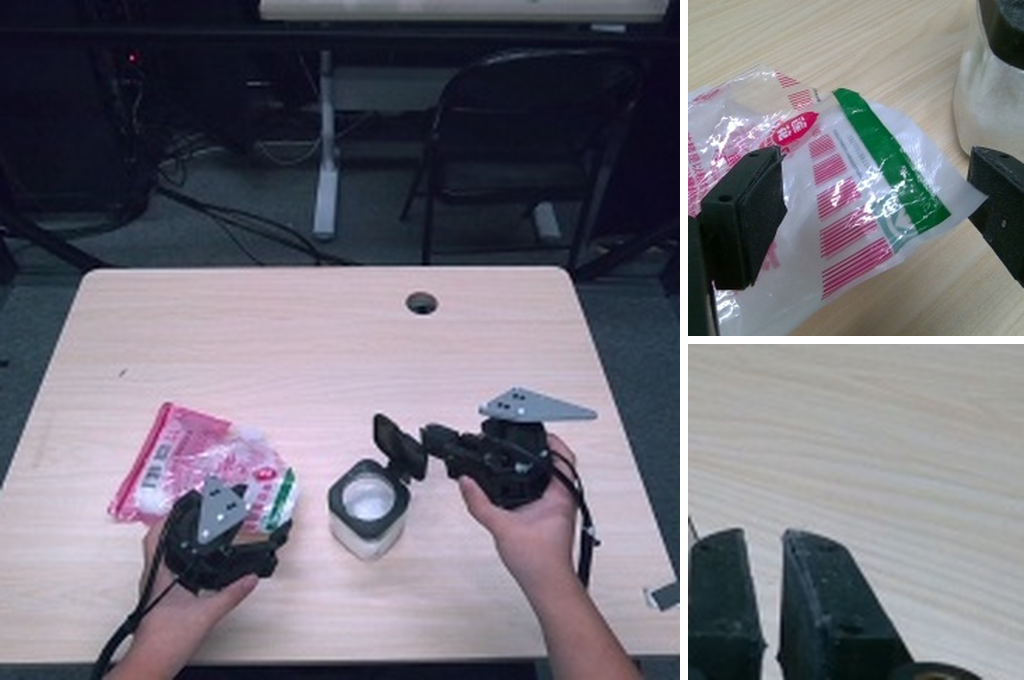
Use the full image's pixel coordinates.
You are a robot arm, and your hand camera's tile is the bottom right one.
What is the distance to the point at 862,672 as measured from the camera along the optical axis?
77 millimetres

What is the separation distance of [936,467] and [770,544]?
0.096m

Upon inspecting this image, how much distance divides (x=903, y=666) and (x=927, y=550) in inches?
9.30

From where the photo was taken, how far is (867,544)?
0.317m

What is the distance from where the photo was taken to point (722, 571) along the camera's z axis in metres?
0.090

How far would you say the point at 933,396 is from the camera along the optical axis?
0.395 m

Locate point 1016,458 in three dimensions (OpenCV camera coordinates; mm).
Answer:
(78, -26, 353)

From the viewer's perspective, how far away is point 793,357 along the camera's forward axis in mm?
434

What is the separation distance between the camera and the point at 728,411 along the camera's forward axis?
399 millimetres

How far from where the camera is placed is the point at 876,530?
323 mm

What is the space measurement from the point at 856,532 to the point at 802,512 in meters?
0.031

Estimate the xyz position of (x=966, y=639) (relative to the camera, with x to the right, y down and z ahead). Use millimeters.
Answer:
(43, 52, 277)

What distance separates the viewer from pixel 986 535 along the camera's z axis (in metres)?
0.318

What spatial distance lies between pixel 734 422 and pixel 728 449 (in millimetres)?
24

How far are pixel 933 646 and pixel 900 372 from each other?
0.196 metres

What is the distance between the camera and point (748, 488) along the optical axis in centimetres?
34.9

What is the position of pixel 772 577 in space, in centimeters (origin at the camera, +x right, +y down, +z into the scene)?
(-3.9, 3.1, 30.3)
